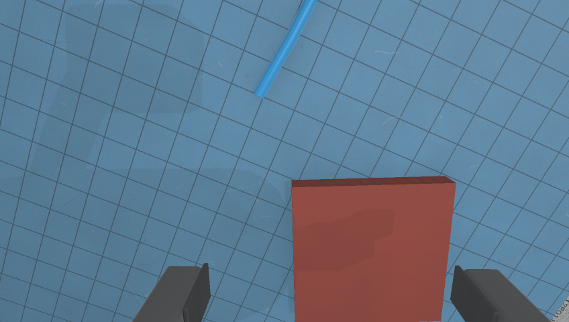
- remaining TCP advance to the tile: 49 millimeters
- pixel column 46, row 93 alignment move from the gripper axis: left by 114 millimeters; up by 49 millimeters
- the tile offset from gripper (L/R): right by 24 millimeters
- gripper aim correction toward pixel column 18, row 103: left by 127 millimeters; up by 45 millimeters
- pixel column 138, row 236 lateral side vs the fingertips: left
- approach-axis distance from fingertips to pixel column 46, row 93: 55 millimeters
